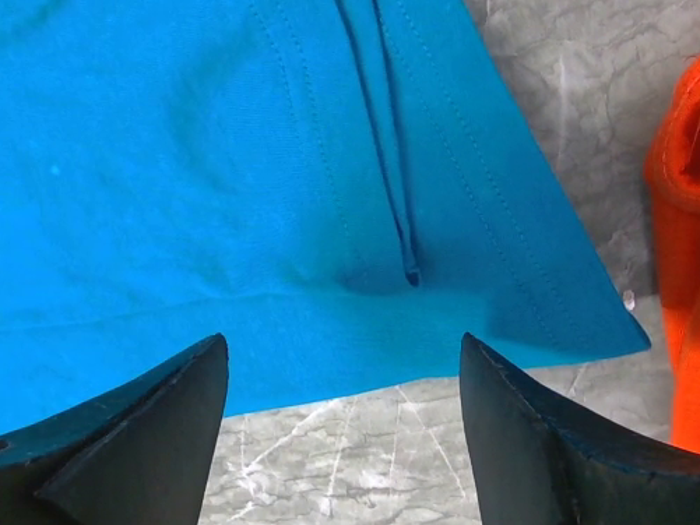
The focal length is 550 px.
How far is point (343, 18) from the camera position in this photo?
0.492ft

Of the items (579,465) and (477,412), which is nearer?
(579,465)

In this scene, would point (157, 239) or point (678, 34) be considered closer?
point (678, 34)

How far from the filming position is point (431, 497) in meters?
0.217

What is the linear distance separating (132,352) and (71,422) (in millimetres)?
141

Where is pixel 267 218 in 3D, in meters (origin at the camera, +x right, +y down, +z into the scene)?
(-0.027, -0.014, 0.179)

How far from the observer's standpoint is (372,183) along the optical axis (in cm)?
16.5

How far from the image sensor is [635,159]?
148mm

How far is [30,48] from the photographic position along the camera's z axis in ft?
0.586

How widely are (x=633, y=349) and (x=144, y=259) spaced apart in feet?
0.543

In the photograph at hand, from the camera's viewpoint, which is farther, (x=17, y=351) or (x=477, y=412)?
(x=17, y=351)

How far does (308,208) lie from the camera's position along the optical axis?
17.4 cm

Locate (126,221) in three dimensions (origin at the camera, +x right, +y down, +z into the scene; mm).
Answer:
(-79, -14, 195)

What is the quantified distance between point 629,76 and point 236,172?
0.115m

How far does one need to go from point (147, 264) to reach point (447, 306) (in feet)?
0.355

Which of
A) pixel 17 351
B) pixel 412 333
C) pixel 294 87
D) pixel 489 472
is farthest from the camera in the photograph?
pixel 17 351

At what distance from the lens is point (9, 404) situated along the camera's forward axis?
25.5 cm

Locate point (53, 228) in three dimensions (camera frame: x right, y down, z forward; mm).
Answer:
(-110, -13, 205)

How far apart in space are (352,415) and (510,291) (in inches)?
3.23

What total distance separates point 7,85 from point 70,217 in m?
0.047

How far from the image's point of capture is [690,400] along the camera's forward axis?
0.517ft

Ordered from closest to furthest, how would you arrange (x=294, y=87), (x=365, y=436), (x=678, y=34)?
1. (x=678, y=34)
2. (x=294, y=87)
3. (x=365, y=436)

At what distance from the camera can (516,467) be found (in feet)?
0.297
